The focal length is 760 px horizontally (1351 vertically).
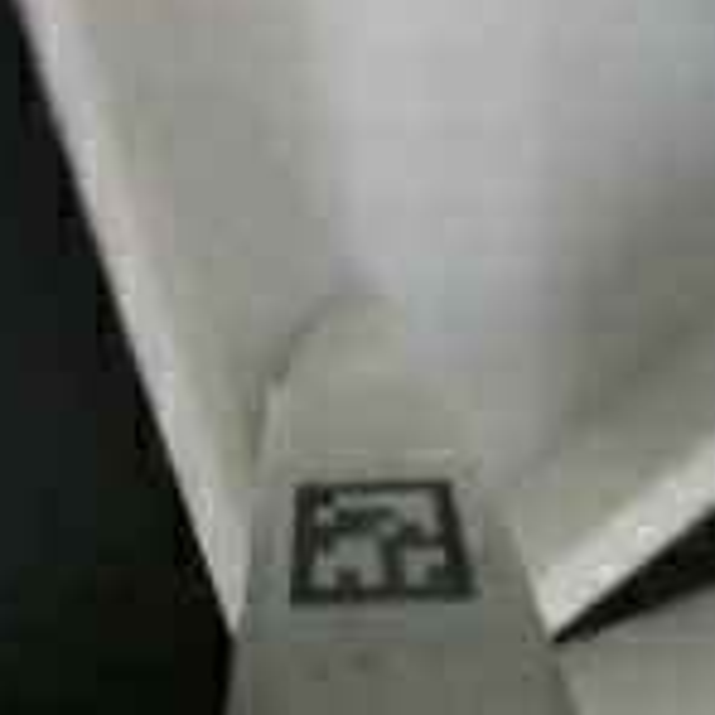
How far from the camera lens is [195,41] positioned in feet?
0.453

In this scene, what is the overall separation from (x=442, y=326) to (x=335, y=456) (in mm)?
58

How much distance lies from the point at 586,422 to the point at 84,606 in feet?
0.342

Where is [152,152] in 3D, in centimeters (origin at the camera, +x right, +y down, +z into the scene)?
(-3.8, -2.1, 14.0)

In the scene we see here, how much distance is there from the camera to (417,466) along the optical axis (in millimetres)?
93

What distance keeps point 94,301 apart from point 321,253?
0.146 feet

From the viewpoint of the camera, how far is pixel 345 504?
0.087m

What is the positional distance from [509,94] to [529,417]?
0.036m

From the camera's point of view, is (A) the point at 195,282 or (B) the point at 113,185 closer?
(B) the point at 113,185

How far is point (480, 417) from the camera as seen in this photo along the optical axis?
15.2 cm

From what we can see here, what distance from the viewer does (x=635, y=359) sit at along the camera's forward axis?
151 millimetres

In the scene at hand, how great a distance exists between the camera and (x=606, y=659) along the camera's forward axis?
155 millimetres

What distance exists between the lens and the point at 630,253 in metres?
0.148

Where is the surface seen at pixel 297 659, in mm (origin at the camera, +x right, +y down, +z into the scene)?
(-6, 16, 70)

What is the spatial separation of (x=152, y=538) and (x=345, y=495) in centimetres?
7.9

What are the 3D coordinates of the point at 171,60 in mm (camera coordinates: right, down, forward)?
(-34, -30, 139)

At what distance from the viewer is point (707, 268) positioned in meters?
0.149

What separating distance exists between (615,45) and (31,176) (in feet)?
0.357

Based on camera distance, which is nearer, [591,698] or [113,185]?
[113,185]

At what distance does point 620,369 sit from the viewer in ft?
0.495

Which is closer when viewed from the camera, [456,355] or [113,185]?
[113,185]
